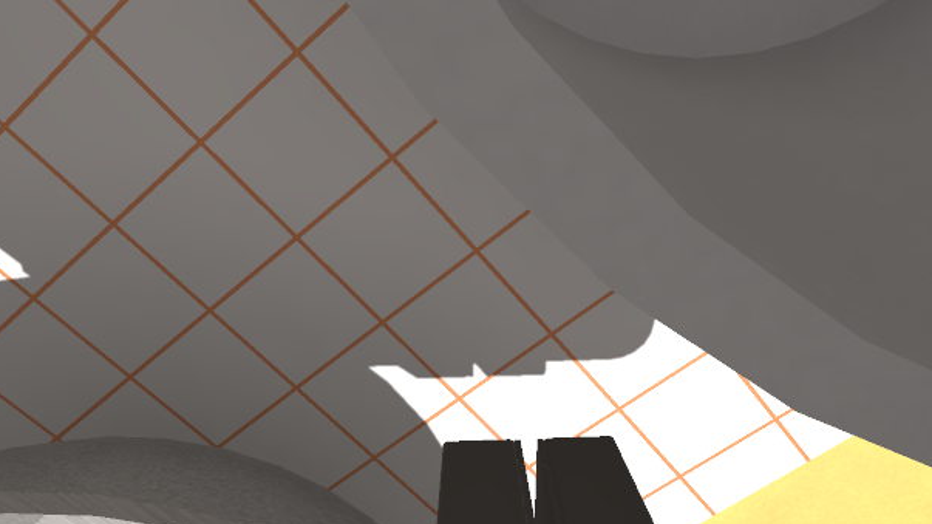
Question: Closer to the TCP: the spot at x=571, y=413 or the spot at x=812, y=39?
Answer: the spot at x=571, y=413

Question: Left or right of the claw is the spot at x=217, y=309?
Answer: left

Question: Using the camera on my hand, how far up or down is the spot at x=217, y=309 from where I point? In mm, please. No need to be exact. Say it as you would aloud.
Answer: up: nine millimetres

